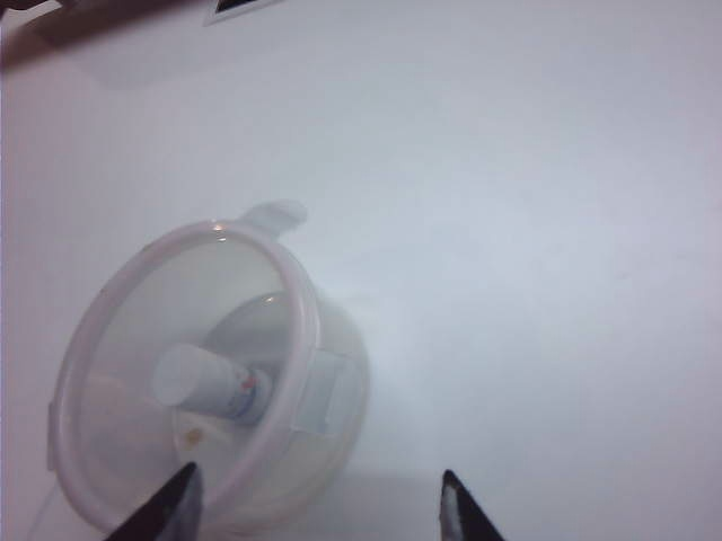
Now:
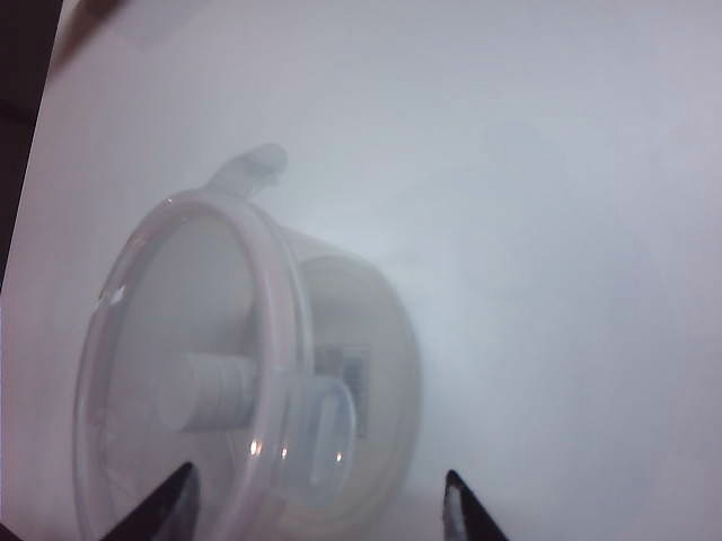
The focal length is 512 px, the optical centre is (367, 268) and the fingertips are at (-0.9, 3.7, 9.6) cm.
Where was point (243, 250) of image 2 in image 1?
[273, 269]
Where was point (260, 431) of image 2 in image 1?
[287, 384]
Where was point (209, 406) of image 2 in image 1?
[204, 385]
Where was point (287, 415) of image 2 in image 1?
[310, 375]
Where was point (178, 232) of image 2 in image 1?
[192, 251]
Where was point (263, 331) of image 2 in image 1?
[293, 319]
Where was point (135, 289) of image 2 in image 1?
[132, 291]
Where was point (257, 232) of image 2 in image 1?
[290, 258]
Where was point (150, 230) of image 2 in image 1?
[164, 245]
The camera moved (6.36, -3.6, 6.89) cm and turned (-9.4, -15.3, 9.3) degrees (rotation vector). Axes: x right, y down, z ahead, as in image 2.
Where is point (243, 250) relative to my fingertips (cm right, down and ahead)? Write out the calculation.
Match in image 1: (273, 269)
Lens distortion: small
Corrected for the turn = (273, 269) rotated by (9.4, 15.3, -9.3) degrees = (405, 189)
Shift in x = 405 − 243 = 162 px
Pixels from centre = 405 − 367 = 38 px
Depth = (focal length × move right − pixels from centre × move ahead) ÷ shift = (512 × 6.36 − 38 × 6.89) ÷ 162 = (3256.32 − 261.82) ÷ 162 = 2994.5 ÷ 162 = 18.5 cm
Right of the camera = (x − centre x) × depth ÷ focal length = (243 − 367) × 18.5 ÷ 512 = -4.5 cm
Down from the camera = (y − centre y) × depth ÷ focal length = (250 − 268) × 18.5 ÷ 512 = -0.7 cm
From the fingertips = (right, down, depth) − fingertips = (-4.5, -0.7, 18.5) − (-0.9, 3.7, 9.6) = (-3.6, -4.4, 8.9) cm
Between the fingers? no
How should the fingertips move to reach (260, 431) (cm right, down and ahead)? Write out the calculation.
Match in image 1: (287, 384)
Lens distortion: small
Corrected for the turn = (287, 384) rotated by (9.4, 15.3, -9.3) degrees = (437, 298)
Shift in x = 437 − 260 = 177 px
Pixels from centre = 437 − 367 = 70 px
Depth = (focal length × move right − pixels from centre × move ahead) ÷ shift = (512 × 6.36 − 70 × 6.89) ÷ 177 = (3256.32 − 482.3) ÷ 177 = 2774.02 ÷ 177 = 15.7 cm
Right of the camera = (x − centre x) × depth ÷ focal length = (260 − 367) × 15.7 ÷ 512 = -3.3 cm
Down from the camera = (y − centre y) × depth ÷ focal length = (431 − 268) × 15.7 ÷ 512 = 5.0 cm
From the fingertips = (right, down, depth) − fingertips = (-3.3, 5.0, 15.7) − (-0.9, 3.7, 9.6) = (-2.4, 1.3, 6.1) cm
Between the fingers? no
